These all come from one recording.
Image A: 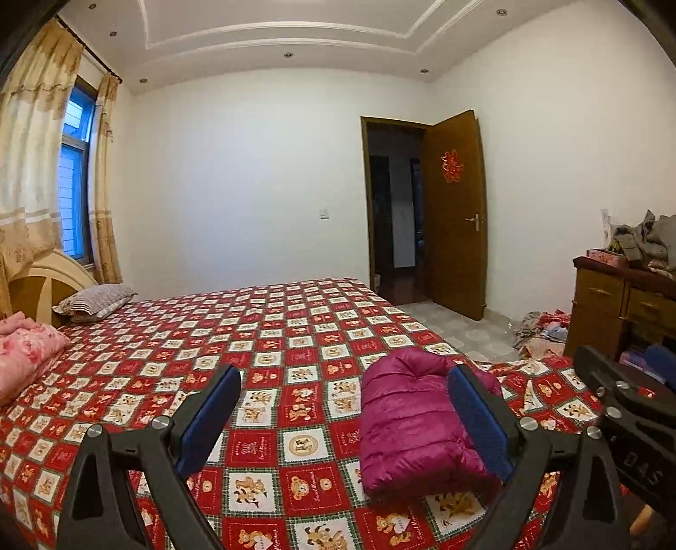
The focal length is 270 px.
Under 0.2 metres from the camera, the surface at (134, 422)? No.
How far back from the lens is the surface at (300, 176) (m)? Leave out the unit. 2.38
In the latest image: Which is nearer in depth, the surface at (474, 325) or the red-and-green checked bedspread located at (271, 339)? red-and-green checked bedspread located at (271, 339)
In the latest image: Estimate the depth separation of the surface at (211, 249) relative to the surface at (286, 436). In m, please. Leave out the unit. 1.83
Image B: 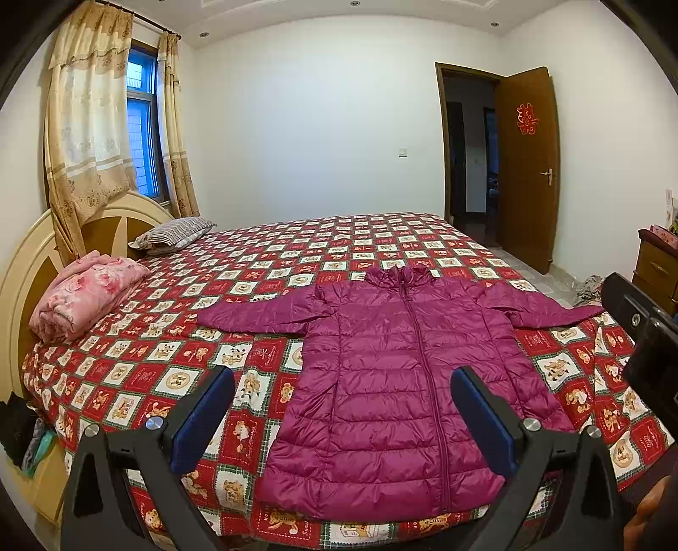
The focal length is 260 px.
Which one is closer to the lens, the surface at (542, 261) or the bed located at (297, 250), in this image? bed located at (297, 250)
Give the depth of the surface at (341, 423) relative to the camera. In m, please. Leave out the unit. 0.33
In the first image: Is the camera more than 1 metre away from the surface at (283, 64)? Yes.
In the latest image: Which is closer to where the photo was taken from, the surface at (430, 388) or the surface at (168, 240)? surface at (430, 388)
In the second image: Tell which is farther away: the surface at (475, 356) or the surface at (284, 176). surface at (284, 176)
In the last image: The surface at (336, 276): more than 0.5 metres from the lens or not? Yes.
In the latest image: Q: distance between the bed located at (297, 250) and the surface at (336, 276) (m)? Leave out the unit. 0.35
